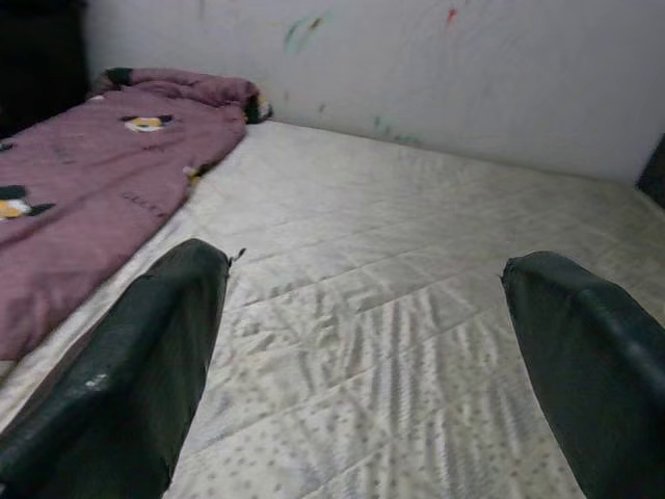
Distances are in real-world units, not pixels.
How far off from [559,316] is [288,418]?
1.508ft

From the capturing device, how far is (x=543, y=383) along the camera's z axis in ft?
0.284

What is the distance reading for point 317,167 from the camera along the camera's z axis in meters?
1.101

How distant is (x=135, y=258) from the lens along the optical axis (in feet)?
2.280

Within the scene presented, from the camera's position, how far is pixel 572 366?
7.6cm

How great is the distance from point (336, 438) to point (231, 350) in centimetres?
18.0

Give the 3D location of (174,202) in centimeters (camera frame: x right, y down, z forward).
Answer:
(-31.2, -8.4, 82.8)

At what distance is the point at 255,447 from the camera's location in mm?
455

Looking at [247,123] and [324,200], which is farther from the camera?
[247,123]

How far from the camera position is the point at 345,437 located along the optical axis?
0.479 meters

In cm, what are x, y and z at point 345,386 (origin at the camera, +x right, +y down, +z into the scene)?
(1.6, 17.9, 53.7)

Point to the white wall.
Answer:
(416, 63)

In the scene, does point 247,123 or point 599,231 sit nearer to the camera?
point 599,231

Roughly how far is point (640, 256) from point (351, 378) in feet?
2.594

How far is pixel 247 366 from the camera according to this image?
0.543m

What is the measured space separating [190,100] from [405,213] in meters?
0.760

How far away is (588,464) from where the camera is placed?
0.239 feet

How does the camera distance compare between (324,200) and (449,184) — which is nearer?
(324,200)
